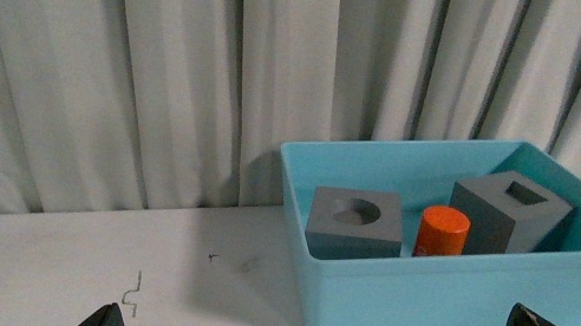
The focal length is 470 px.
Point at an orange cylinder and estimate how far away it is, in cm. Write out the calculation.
Location: (441, 230)
Opposite edges: (419, 228), (467, 239)
Span in the image = sqrt((467 - 419)^2 + (239 - 228)^2) = 49 px
Real span: about 4.6 cm
Depth = focal length * real span / span in the image = 470 * 4.6 / 49 = 44.1 cm
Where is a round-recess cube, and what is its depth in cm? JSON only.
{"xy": [357, 223], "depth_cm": 47.3}
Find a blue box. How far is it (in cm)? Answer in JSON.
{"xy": [438, 295], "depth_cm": 40.4}
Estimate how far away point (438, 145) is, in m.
0.591
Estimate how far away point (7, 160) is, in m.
0.587
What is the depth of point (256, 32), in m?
0.498
